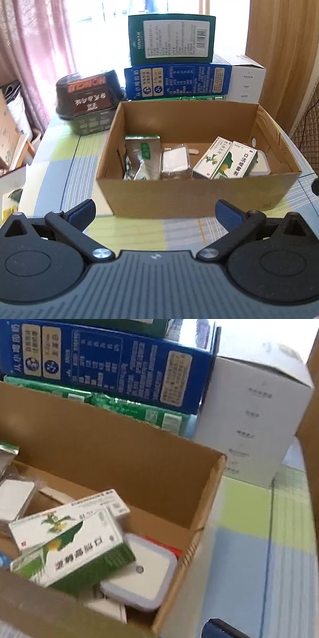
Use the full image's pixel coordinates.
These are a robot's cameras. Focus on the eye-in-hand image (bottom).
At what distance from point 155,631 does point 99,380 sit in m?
0.335

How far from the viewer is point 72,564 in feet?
0.997

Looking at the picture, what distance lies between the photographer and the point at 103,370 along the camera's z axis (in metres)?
0.449

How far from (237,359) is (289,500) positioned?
0.229m

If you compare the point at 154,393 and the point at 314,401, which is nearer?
the point at 154,393

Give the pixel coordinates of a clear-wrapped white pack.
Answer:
(7, 500)

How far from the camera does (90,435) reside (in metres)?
0.412

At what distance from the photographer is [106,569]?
31.2 cm

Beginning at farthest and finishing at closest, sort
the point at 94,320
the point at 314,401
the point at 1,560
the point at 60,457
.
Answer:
the point at 314,401, the point at 60,457, the point at 94,320, the point at 1,560

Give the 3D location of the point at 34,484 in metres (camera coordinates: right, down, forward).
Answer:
(-0.142, 0.005, 0.401)

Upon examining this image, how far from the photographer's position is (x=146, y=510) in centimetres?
45.9

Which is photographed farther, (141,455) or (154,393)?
(154,393)

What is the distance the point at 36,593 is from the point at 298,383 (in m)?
0.380

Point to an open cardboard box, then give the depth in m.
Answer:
[34, 586], 0.233 m

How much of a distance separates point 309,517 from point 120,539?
1.119 ft

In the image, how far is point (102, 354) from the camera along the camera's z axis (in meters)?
0.434

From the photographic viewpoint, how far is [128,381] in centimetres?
45.4

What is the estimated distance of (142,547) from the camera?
1.157 ft

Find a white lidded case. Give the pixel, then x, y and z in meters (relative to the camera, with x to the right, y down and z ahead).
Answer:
(144, 574), at (-0.013, 0.089, 0.335)

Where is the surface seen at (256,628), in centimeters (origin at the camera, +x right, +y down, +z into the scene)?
(11.5, 16.1, 37.8)
